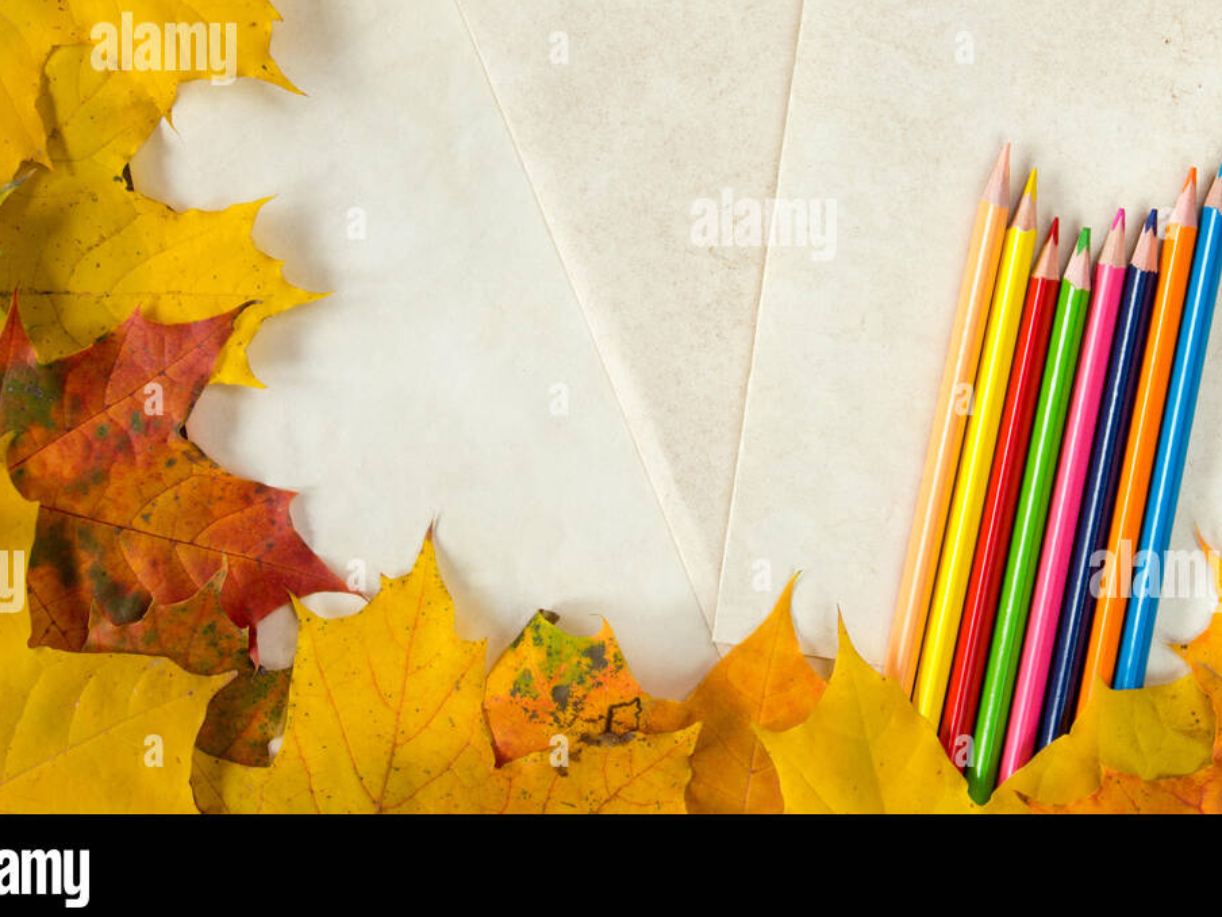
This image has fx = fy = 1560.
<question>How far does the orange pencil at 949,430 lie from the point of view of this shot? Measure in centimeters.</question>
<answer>48.3 centimeters.</answer>
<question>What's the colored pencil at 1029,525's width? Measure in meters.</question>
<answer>0.008 meters.</answer>
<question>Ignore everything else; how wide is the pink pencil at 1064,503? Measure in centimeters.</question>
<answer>0.8 centimeters.</answer>
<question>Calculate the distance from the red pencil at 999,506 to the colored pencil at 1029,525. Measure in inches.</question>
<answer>0.4 inches.</answer>
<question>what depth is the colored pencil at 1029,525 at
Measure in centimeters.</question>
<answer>48.0 centimeters.</answer>
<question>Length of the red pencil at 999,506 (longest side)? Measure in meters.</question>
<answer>0.168 meters.</answer>
